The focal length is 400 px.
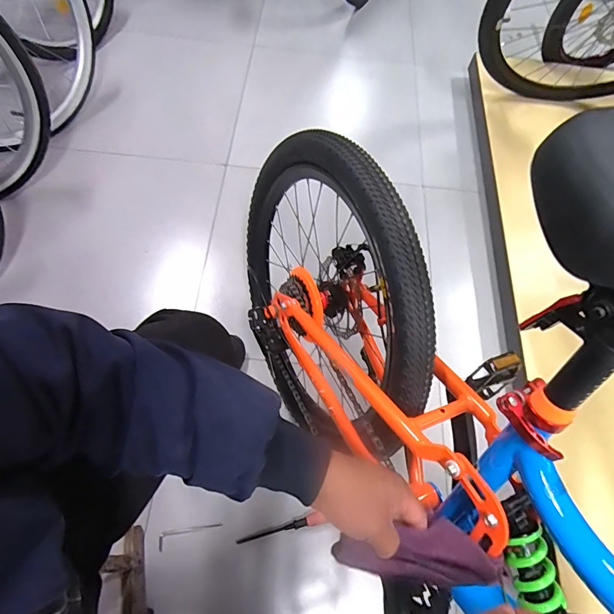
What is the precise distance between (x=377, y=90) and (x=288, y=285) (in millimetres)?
934

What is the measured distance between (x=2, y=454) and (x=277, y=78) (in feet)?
4.289

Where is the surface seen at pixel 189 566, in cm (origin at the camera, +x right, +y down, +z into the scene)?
(-21.8, 48.3, 75.1)

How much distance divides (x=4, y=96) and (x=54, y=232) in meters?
0.316

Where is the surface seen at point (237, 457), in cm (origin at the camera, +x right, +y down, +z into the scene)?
(-5.8, 12.4, 33.4)

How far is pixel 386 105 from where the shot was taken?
1.282 meters

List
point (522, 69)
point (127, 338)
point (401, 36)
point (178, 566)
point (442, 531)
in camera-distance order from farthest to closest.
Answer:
point (401, 36), point (522, 69), point (178, 566), point (442, 531), point (127, 338)

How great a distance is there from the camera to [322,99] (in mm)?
1344

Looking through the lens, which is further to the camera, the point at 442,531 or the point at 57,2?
the point at 57,2

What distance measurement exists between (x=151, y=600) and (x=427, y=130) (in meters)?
1.320

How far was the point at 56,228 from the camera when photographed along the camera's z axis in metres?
1.050

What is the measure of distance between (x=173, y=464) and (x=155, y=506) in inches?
20.46

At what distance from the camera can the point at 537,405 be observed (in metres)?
0.354

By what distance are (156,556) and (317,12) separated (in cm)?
153.3

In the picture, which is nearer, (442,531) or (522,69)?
(442,531)

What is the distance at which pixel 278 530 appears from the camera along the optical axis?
78.5 cm

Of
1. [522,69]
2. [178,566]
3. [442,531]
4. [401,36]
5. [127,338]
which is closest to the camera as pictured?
[127,338]

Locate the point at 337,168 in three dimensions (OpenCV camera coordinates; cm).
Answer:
(3.8, -17.3, 50.4)

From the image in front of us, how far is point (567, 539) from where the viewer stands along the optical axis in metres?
0.353

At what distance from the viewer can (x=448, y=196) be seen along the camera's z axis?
1133 mm

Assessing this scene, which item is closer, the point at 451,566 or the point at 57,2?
the point at 451,566

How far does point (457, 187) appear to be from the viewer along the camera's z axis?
1.153 m

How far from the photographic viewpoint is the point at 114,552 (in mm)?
726
